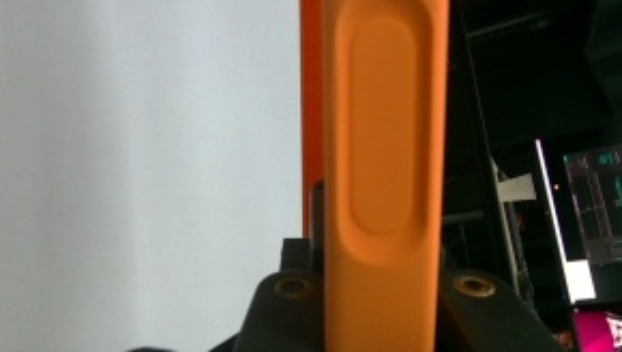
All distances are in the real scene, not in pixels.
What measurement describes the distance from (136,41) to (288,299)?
214 millimetres

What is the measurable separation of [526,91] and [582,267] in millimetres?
656

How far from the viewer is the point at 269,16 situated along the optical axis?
15.74 inches

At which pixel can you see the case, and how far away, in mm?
(380, 144), 51 mm

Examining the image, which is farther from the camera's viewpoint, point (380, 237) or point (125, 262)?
point (125, 262)

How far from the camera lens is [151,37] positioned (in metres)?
0.258

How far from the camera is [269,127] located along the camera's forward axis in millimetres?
358

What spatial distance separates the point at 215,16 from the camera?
0.323 meters

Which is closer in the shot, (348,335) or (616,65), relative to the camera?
(348,335)

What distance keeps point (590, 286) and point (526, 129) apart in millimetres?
542

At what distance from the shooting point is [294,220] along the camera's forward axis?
1.196 ft

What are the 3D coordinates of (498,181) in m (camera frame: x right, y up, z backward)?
(0.560, -0.016, -1.378)

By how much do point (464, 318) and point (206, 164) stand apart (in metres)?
0.232

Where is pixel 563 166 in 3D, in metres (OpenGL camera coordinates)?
(0.838, 0.032, -1.528)

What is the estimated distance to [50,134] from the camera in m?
0.190

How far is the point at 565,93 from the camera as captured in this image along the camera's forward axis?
1.615m

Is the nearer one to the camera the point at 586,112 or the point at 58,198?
the point at 58,198

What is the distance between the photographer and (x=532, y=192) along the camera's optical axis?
127.2 centimetres
